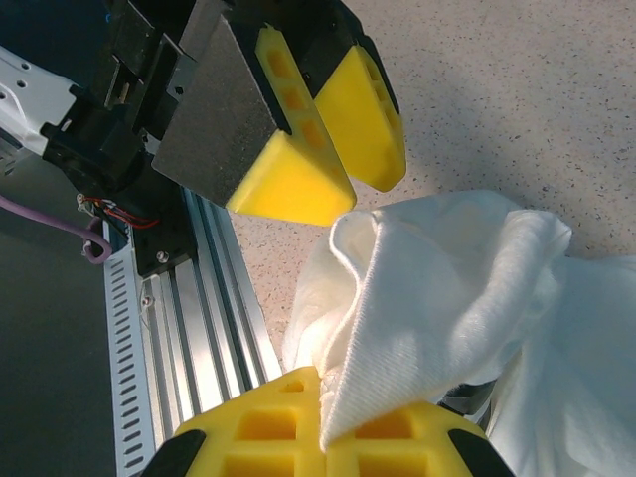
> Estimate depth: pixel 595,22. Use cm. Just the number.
41
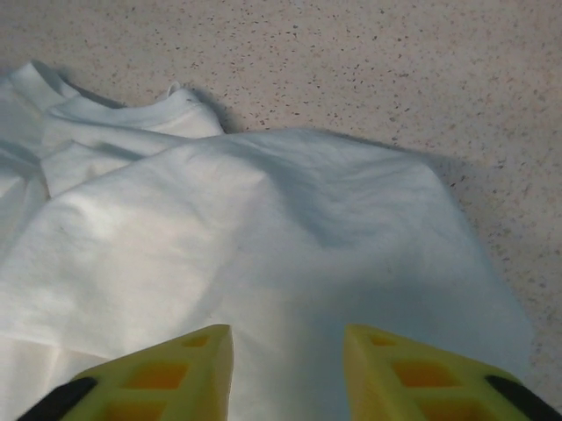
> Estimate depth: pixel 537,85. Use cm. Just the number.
26
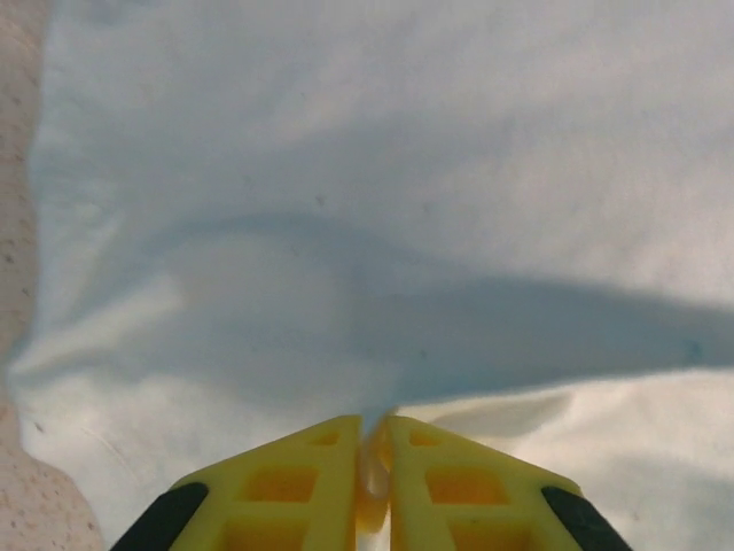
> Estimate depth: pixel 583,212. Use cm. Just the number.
12
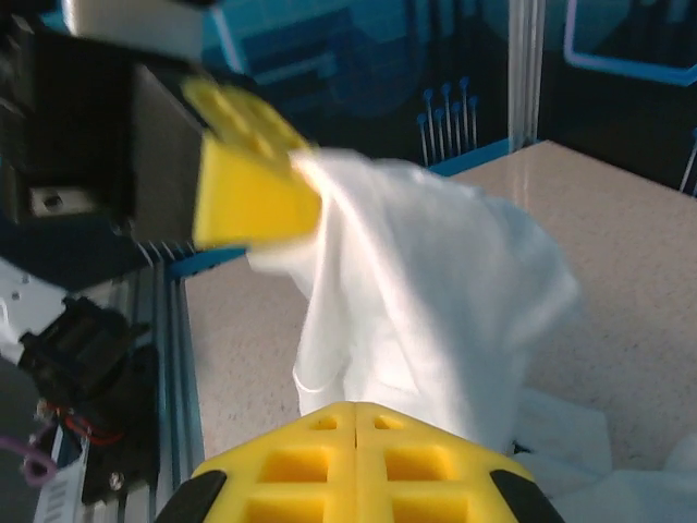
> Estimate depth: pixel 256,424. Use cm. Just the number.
44
